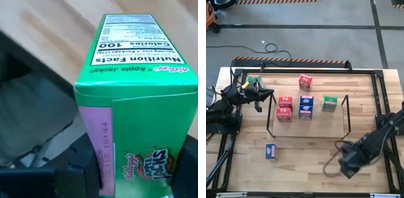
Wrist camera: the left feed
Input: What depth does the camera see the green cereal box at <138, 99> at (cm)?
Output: Approximately 5.9 cm.
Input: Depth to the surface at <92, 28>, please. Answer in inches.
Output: 9.6 in or so.
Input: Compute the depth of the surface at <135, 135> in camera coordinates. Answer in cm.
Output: Somewhere near 6.7 cm.
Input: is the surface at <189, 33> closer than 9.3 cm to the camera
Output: nope
